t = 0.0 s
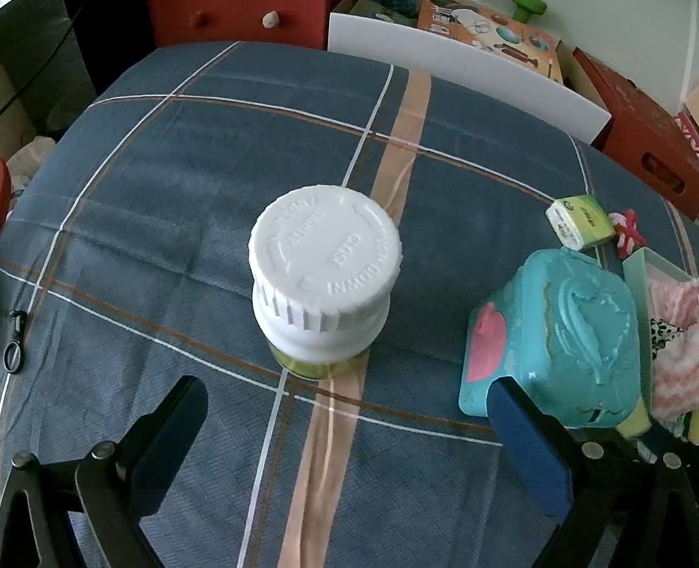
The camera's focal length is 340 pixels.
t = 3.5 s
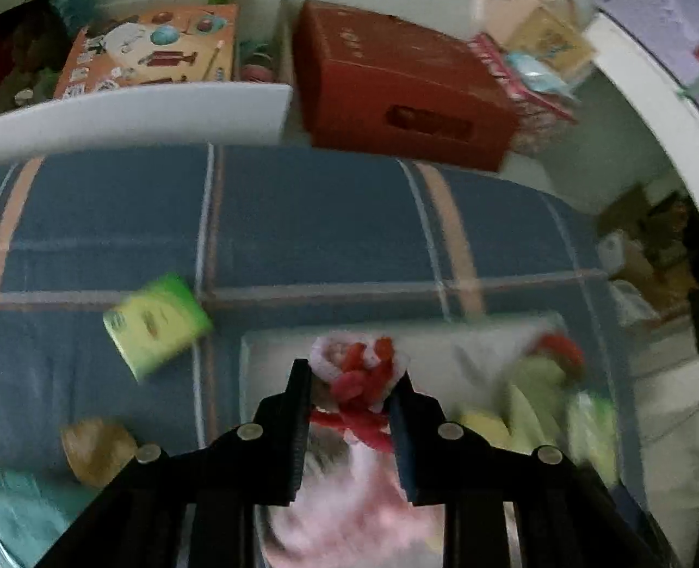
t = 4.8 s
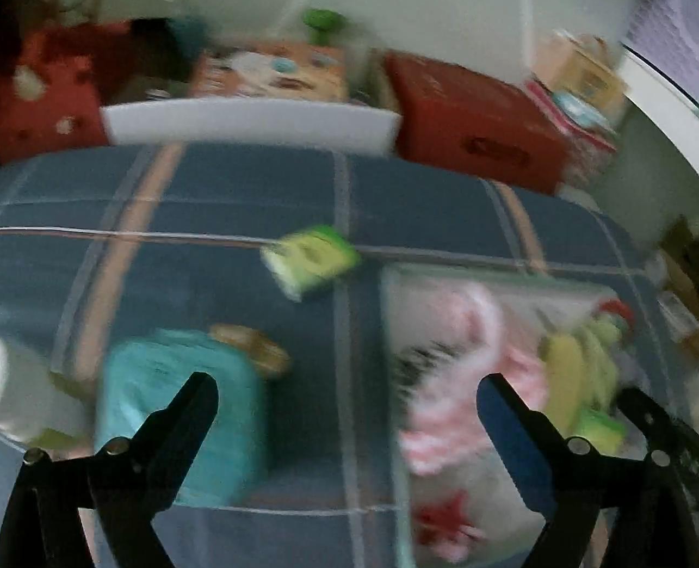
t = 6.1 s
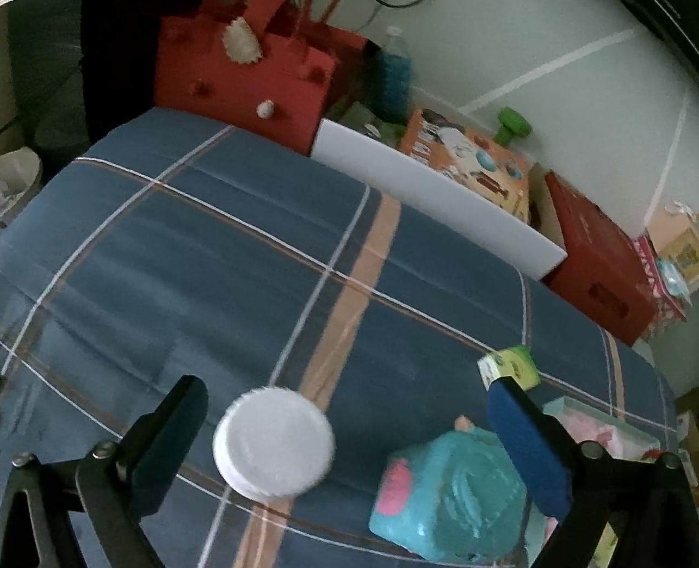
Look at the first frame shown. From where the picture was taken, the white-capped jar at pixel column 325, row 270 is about 101 mm away.
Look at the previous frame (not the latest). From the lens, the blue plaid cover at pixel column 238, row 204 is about 305 mm away.
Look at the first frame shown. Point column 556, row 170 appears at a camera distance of 283 mm.
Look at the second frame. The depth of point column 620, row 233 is 554 mm.
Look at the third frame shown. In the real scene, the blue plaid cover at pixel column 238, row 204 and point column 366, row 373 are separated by 198 mm, point to point.
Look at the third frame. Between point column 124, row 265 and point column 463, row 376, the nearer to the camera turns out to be point column 463, row 376.
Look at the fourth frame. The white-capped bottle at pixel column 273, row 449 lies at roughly 127 mm from the camera.
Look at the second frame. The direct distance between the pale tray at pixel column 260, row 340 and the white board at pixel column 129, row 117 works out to 260 mm.
